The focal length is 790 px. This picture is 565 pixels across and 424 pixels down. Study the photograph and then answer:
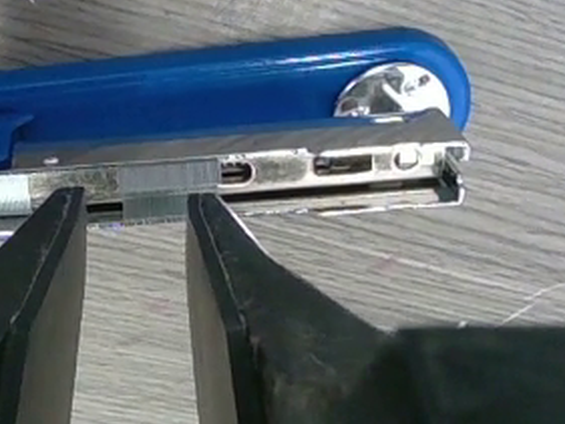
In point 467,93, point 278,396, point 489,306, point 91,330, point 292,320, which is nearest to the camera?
point 278,396

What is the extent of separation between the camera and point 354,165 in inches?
6.71

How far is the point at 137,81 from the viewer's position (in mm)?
173

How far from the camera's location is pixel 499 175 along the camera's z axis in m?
0.217

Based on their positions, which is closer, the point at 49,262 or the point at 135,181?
the point at 49,262

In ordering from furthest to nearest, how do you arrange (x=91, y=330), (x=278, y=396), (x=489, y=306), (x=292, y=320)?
(x=489, y=306), (x=91, y=330), (x=292, y=320), (x=278, y=396)

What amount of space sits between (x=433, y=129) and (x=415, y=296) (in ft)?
0.238

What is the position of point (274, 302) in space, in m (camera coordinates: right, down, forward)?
(-0.001, 0.010, 0.093)

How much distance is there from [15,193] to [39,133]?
1.7 cm

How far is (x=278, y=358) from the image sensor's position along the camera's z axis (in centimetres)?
7.4

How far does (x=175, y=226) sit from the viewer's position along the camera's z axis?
204 millimetres

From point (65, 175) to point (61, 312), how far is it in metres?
0.054

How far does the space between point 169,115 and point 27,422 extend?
104mm

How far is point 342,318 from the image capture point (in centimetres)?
9.0

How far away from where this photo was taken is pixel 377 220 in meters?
0.217

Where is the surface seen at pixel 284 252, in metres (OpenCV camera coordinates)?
(0.000, 0.010, 0.216)

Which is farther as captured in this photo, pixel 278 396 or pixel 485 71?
pixel 485 71

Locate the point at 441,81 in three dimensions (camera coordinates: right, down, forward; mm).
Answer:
(36, -30, 188)

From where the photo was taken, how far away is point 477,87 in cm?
20.1

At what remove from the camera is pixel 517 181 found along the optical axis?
219 mm

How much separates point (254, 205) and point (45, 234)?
0.065 metres

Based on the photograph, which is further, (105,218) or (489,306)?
(489,306)

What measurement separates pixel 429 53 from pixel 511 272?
7.9 cm
